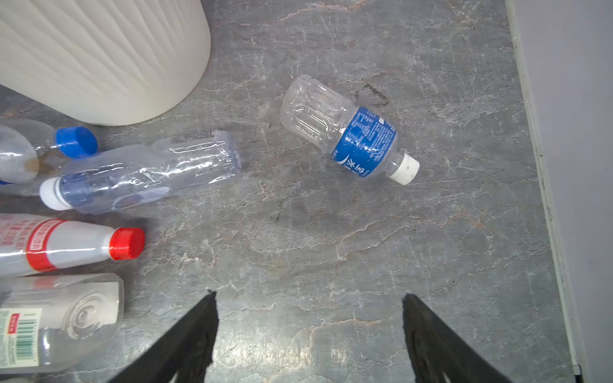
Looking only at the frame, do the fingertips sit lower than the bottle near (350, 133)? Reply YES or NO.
YES
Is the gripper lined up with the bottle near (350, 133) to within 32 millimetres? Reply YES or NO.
NO
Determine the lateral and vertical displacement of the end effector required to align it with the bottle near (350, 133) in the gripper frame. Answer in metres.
0.044 metres to the right, 0.032 metres up
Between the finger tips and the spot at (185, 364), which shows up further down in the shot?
the spot at (185, 364)
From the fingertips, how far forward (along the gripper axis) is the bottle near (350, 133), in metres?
approximately 0.158 metres
